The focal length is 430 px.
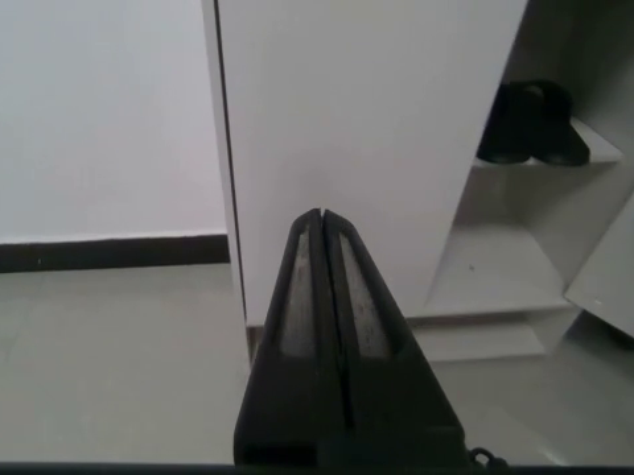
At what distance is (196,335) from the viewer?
68.3 centimetres

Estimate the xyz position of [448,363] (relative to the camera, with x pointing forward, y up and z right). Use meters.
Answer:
(0.692, -0.198, 0.205)

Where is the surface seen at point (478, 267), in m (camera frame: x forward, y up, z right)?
(0.657, -0.044, 0.238)

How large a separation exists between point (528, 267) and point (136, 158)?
1.997 feet

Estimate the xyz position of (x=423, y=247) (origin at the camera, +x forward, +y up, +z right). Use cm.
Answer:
(49.2, -1.1, 11.7)

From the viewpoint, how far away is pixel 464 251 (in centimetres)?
67.9

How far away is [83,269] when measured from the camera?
0.751 meters

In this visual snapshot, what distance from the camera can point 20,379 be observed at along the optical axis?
0.616 m

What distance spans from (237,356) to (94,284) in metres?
0.297

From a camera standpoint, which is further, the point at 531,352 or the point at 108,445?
the point at 531,352

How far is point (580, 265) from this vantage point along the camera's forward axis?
1.987 feet

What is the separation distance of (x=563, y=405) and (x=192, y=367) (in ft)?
1.814

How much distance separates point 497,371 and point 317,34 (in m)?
0.582

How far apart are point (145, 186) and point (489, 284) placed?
540mm

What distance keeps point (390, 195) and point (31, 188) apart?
0.564 m

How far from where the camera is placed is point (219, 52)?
0.316 m

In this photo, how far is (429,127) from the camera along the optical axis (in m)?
0.390

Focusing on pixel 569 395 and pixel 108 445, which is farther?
pixel 569 395

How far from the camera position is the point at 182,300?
2.385ft

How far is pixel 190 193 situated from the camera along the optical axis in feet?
2.286
